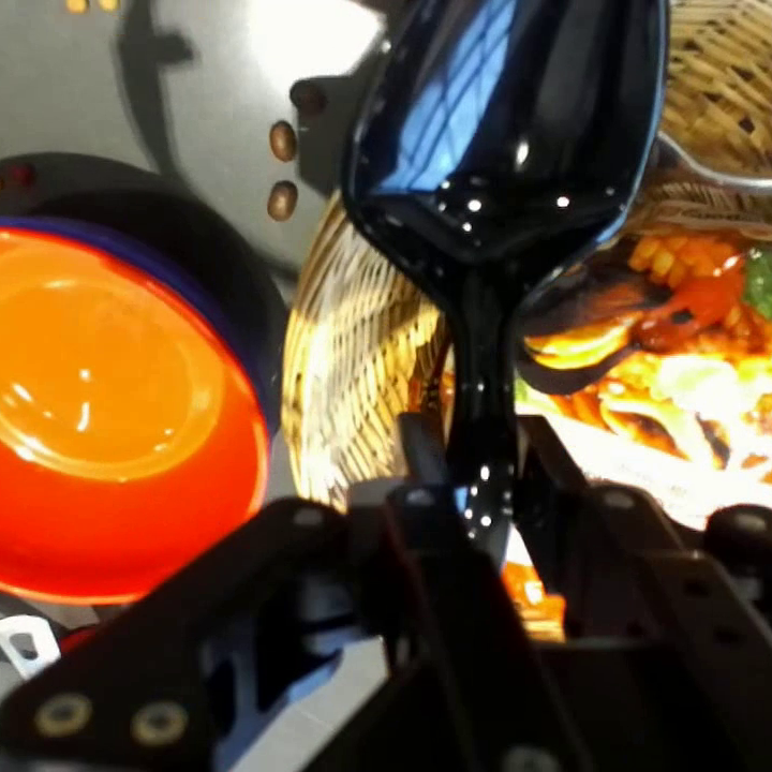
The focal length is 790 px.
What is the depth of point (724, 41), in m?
0.184
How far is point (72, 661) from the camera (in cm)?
9.0
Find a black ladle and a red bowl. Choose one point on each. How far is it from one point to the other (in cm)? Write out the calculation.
Black ladle: pixel (509, 119), depth ~ 15.1 cm
Red bowl: pixel (38, 416), depth ~ 29.3 cm
Difference in the image plane ~ 15.7 cm
Depth difference = 29.3 - 15.1 = 14.2 cm
Distance = sqrt(difference in the image plane**2 + depth difference**2) = sqrt(15.7**2 + 14.2**2) = 21.2 cm
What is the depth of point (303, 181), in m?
0.247
